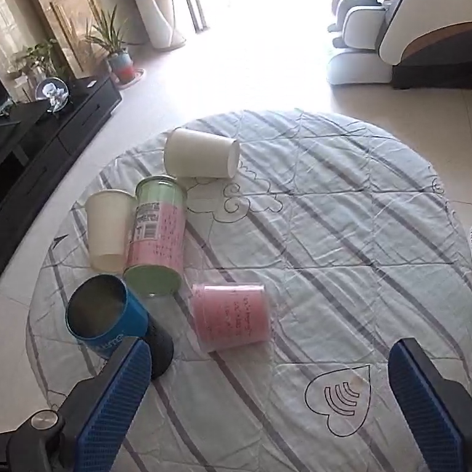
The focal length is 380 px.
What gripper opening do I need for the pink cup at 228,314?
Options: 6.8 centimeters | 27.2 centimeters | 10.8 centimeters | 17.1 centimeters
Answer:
6.8 centimeters
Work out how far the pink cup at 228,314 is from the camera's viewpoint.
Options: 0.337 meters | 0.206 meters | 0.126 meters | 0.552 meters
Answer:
0.337 meters
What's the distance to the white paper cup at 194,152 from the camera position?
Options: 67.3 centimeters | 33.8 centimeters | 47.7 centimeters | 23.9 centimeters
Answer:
47.7 centimeters
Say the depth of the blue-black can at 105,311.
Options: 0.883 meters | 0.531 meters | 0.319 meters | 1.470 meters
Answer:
0.319 meters
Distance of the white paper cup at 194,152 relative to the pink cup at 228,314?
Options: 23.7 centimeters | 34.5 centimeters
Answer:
23.7 centimeters
